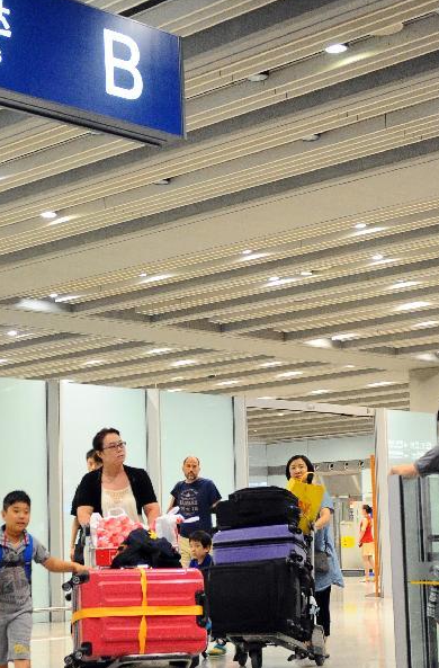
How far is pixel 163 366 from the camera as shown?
2600cm

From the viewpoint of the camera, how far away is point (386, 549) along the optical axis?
19.9m

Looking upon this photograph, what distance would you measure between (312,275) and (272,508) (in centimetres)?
845

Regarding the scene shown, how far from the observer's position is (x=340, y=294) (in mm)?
18270

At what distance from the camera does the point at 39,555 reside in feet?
24.1

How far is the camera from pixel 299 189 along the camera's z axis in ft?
42.0

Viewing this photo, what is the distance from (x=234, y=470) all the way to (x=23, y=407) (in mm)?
3144

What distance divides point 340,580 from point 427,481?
4.15 m

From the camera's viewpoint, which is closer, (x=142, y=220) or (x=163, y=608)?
(x=163, y=608)

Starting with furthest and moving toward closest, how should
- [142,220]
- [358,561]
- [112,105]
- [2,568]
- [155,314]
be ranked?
[358,561], [155,314], [142,220], [2,568], [112,105]

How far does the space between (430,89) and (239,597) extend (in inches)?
161

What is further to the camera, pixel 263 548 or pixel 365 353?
pixel 365 353

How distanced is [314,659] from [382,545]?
1042cm

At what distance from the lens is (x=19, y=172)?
11913 millimetres

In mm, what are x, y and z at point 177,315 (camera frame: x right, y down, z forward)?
(-647, -276, 20142)

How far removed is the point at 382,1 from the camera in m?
8.39

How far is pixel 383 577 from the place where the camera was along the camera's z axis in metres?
19.7

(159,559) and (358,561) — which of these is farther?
(358,561)

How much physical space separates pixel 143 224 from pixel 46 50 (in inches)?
330

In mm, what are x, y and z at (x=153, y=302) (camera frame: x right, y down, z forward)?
(-933, -447, 18622)

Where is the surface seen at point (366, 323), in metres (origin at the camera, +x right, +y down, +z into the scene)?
(2.36, -0.16, 21.12)

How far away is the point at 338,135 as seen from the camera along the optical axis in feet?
37.0

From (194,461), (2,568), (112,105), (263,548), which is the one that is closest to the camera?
(112,105)
